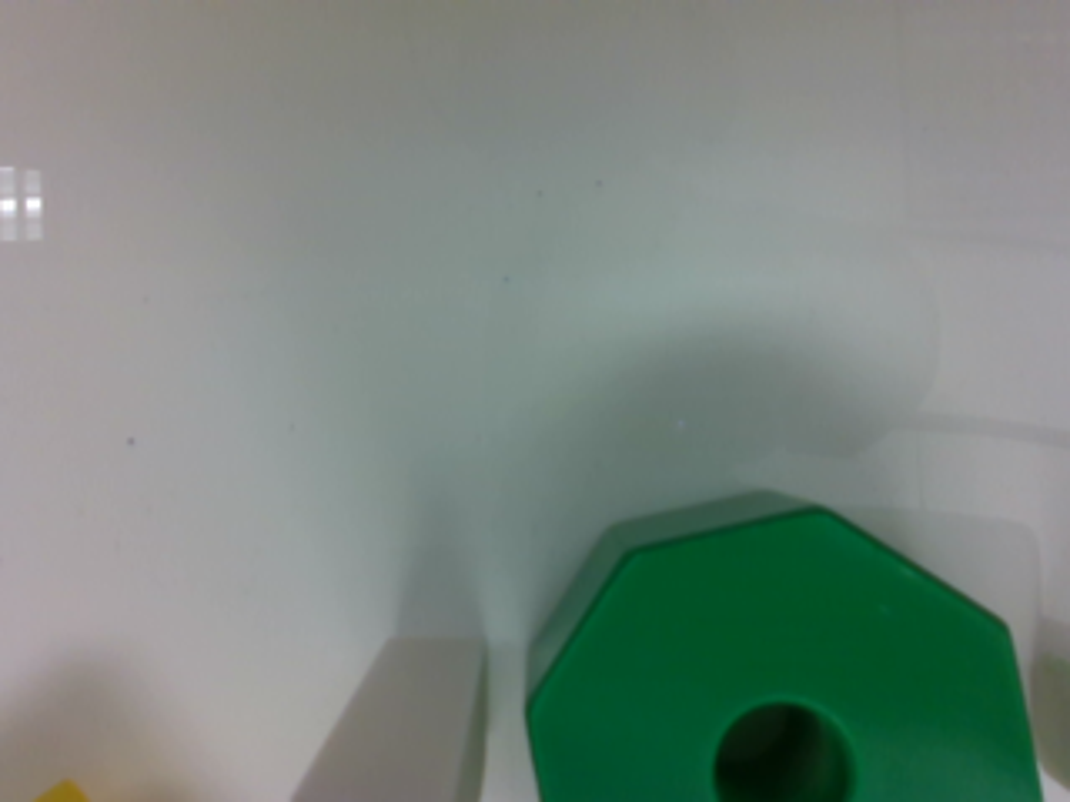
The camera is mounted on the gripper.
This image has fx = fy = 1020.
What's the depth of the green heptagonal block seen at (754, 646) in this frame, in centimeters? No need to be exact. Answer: 12 cm.
